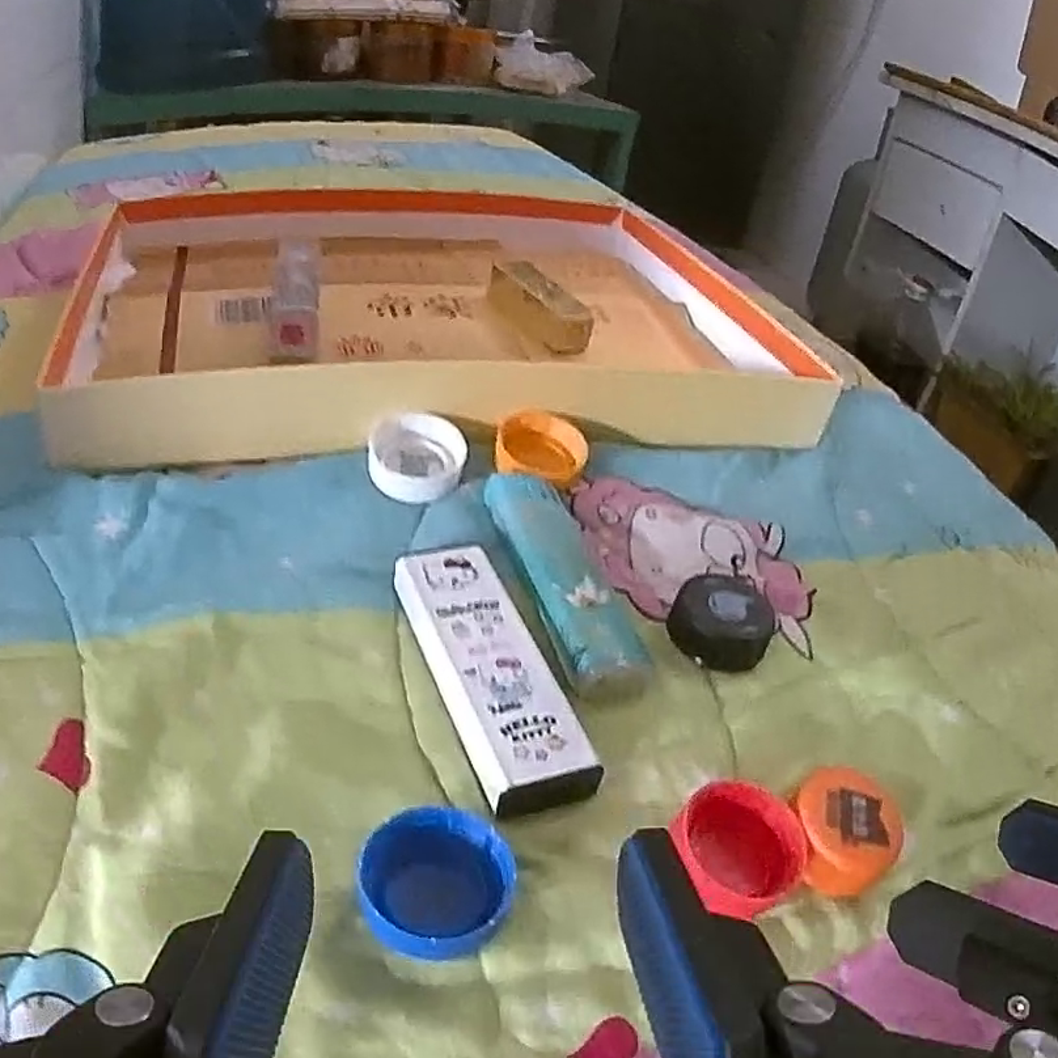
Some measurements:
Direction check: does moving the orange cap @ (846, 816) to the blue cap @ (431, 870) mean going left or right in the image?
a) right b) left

b) left

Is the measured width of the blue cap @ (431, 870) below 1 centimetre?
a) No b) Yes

a) No

